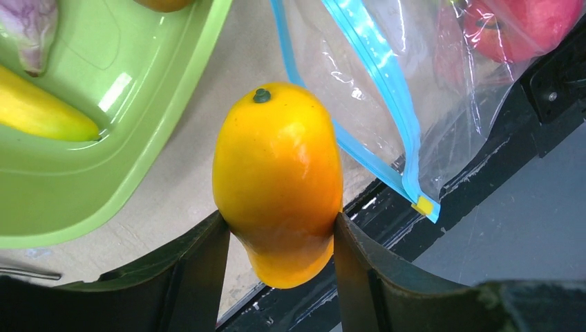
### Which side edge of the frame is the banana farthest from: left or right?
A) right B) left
A

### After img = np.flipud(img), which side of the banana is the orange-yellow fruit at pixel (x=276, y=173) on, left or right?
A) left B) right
B

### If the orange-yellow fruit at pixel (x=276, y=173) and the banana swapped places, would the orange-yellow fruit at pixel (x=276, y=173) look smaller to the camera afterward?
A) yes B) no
A

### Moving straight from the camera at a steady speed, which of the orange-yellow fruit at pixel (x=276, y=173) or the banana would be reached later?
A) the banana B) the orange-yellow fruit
A

